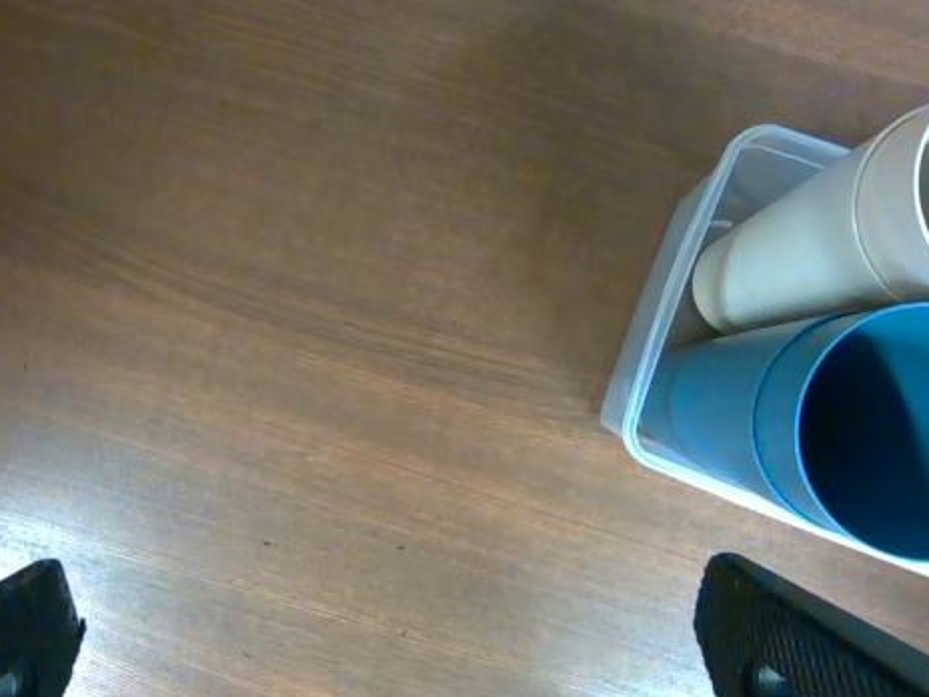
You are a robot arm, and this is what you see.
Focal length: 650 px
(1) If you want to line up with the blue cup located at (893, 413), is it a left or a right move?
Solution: right
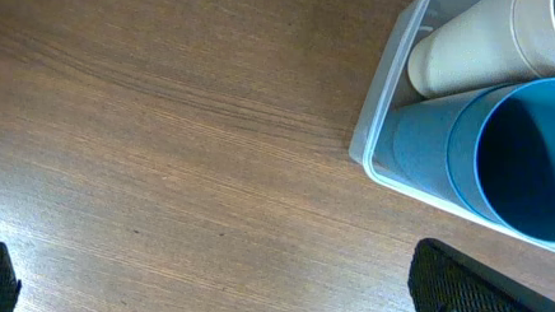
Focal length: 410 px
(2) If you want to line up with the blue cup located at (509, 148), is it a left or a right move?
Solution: right
